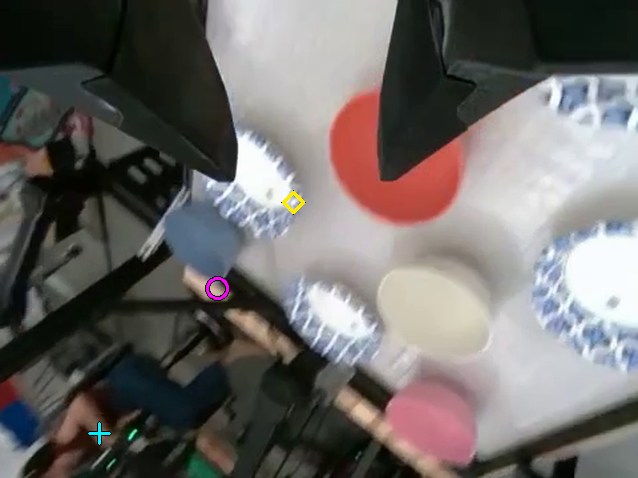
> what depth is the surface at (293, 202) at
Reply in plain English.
I'd say 64 centimetres.
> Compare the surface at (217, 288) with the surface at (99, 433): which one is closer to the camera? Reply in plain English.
Closer: the surface at (217, 288)
